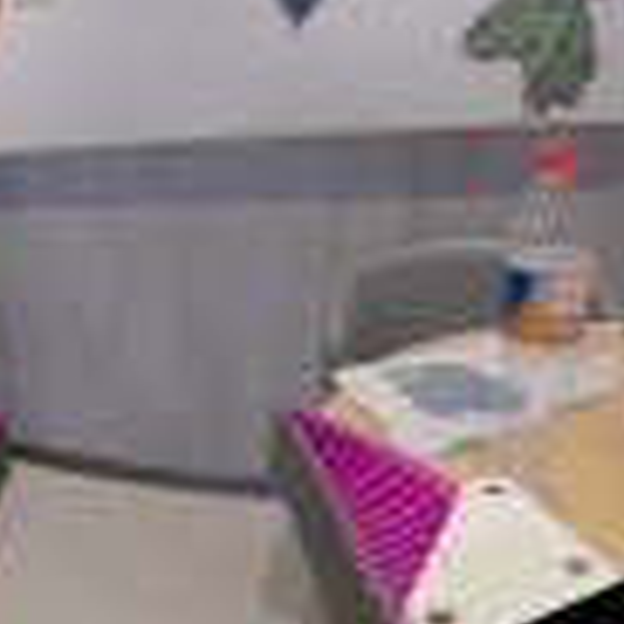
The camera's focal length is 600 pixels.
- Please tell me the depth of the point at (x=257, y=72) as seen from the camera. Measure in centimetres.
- 136.5 centimetres.
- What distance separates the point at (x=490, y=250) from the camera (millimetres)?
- 1384 millimetres.
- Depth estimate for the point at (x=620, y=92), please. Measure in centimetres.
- 133.1 centimetres.
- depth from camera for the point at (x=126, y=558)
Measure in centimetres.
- 145.0 centimetres.
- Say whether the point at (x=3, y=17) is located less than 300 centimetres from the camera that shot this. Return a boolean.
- True
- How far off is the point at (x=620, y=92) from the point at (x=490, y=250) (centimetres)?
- 55.4 centimetres.
